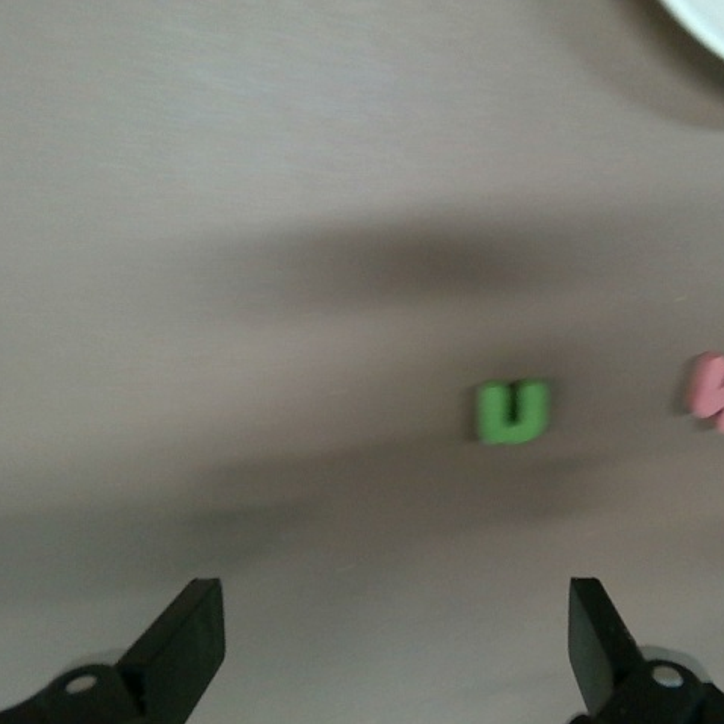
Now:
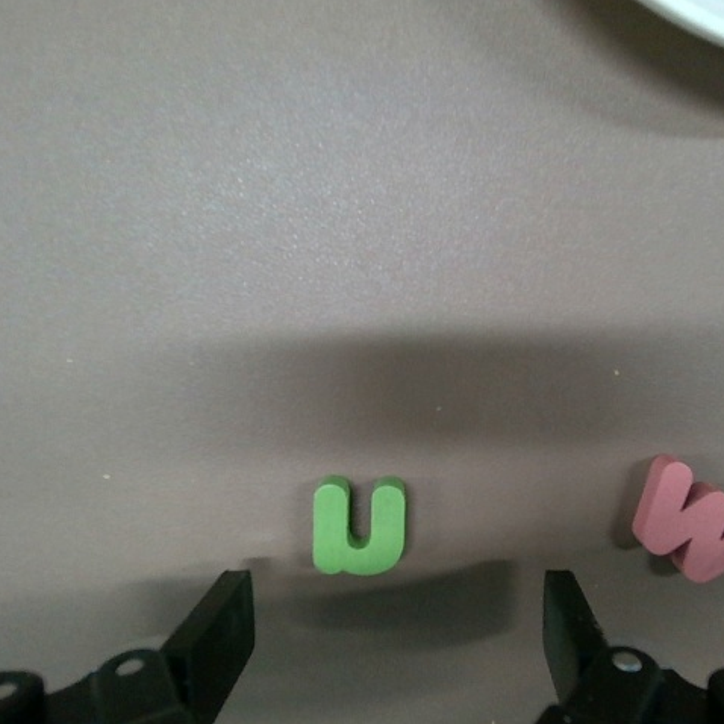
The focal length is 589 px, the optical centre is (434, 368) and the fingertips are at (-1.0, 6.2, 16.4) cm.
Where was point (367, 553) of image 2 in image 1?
[517, 430]
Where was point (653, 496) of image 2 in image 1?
[702, 380]
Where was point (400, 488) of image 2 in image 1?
[546, 385]
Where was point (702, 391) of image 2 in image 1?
out of view
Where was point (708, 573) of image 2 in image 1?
out of view
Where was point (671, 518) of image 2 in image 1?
[713, 394]
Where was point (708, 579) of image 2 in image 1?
out of view
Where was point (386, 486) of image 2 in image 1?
[534, 385]
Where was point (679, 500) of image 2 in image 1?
[719, 381]
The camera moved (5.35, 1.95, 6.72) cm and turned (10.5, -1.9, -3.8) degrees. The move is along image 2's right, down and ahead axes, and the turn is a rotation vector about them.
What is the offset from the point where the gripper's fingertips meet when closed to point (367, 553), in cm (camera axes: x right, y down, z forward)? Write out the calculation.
In image 1: (517, 430)
Lens distortion: small
Corrected for the turn = (517, 430) rotated by (-10.5, 1.9, 3.8) degrees = (532, 550)
Disparity in x = 532 - 367 = 165 px
Pixels from centre = 532 - 434 = 98 px
Depth = (focal length · move right - pixels from centre · move ahead) / disparity = (589 · 5.35 - 98 · 6.72) / 165 = (3151.15 - 658.56) / 165 = 2492.59 / 165 = 15.1 cm
Right of the camera = (x - centre x) · depth / focal length = (367 - 434) · 15.1 / 589 = -1.7 cm
Down from the camera = (y - centre y) · depth / focal length = (553 - 368) · 15.1 / 589 = 4.7 cm
From the fingertips = (right, down, depth) - fingertips = (-1.7, 4.7, 15.1) - (-1.0, 6.2, 16.4) = (-0.7, -1.5, -1.3) cm
Between the fingers? maybe
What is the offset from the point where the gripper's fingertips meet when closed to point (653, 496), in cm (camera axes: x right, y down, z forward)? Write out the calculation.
In image 1: (702, 380)
Lens distortion: small
Corrected for the turn = (702, 380) rotated by (-10.5, 1.9, 3.8) degrees = (728, 510)
Disparity in x = 728 - 653 = 75 px
Pixels from centre = 728 - 434 = 294 px
Depth = (focal length · move right - pixels from centre · move ahead) / disparity = (589 · 5.35 - 294 · 6.72) / 75 = (3151.15 - 1975.68) / 75 = 1175.47 / 75 = 15.7 cm
Right of the camera = (x - centre x) · depth / focal length = (653 - 434) · 15.7 / 589 = 5.8 cm
Down from the camera = (y - centre y) · depth / focal length = (496 - 368) · 15.7 / 589 = 3.4 cm
From the fingertips = (right, down, depth) - fingertips = (5.8, 3.4, 15.7) - (-1.0, 6.2, 16.4) = (6.8, -2.8, -0.7) cm
Between the fingers? no
